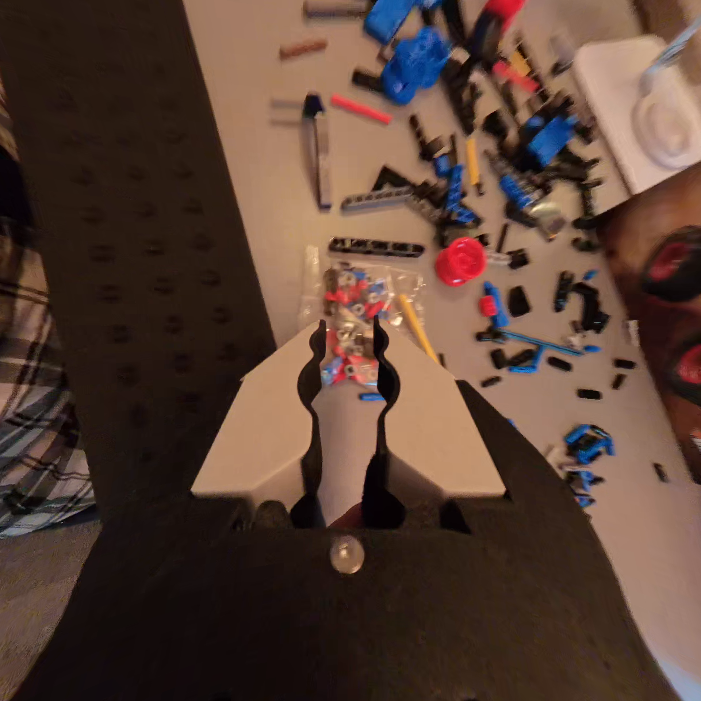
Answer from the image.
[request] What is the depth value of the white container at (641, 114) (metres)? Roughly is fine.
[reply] 0.31 metres
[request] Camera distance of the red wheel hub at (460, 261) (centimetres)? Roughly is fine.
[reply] 22 centimetres
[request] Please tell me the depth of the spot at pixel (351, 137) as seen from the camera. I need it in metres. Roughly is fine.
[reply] 0.22 metres
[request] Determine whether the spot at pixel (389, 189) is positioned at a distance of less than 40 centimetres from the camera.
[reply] yes
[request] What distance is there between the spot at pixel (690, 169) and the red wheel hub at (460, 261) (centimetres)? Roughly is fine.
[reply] 18 centimetres
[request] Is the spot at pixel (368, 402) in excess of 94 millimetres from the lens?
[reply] yes
